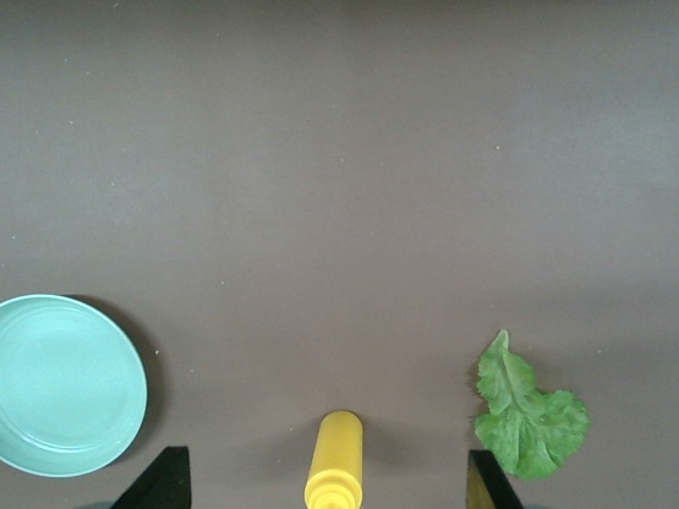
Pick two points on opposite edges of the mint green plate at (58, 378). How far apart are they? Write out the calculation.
Actual size ≈ 19.6 cm
Opposite edges: (58, 296), (58, 476)
Size in the image = 476 − 296 = 180 px
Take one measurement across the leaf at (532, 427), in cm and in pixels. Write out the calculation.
Actual size ≈ 13.4 cm
Opposite edges: (478, 376), (565, 457)
Size in the image = √((565 − 478)² + (457 − 376)²) = 119 px
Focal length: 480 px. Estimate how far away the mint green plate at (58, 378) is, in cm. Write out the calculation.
Distance from the camera = focal length × actual size / size in the image = 480 × 19.6 / 180 = 52.3 cm
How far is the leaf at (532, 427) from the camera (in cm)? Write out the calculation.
Distance from the camera = focal length × actual size / size in the image = 480 × 13.4 / 119 = 54.1 cm
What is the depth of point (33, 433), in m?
0.517
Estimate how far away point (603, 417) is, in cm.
51.8
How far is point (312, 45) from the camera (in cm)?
46.6
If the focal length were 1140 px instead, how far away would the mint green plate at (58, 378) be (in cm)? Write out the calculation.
Distance from the camera = focal length × actual size / size in the image = 1140 × 19.6 / 180 = 124.1 cm
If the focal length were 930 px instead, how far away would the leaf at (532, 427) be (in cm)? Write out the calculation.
Distance from the camera = focal length × actual size / size in the image = 930 × 13.4 / 119 = 104.7 cm
